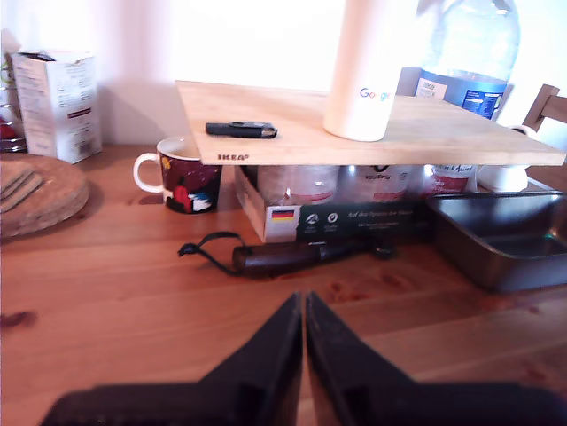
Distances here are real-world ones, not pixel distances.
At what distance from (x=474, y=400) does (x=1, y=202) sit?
48.3cm

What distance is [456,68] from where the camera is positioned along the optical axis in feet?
2.406

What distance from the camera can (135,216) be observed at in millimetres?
500

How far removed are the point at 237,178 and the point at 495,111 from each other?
1.609 feet

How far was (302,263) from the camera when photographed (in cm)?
44.3

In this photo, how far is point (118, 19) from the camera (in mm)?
618

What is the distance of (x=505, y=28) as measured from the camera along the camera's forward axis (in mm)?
686

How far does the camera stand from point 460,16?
2.301 feet

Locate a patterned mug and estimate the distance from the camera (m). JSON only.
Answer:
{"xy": [187, 177], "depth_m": 0.491}

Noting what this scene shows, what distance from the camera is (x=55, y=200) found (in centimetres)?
45.0

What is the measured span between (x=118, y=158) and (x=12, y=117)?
15.0 cm

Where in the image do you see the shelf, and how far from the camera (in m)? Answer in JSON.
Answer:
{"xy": [354, 152], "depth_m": 0.410}

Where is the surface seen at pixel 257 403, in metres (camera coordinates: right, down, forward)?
(-0.006, 0.030, 0.067)

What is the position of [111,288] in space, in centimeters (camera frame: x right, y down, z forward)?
(-17.2, 6.4, 38.0)

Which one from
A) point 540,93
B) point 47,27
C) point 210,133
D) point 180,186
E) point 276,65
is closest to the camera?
point 210,133

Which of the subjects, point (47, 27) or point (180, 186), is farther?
point (47, 27)

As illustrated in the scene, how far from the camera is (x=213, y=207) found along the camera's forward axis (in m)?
0.536

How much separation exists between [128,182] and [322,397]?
547 millimetres

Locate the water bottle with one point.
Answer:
(365,72)

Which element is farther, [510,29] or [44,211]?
[510,29]
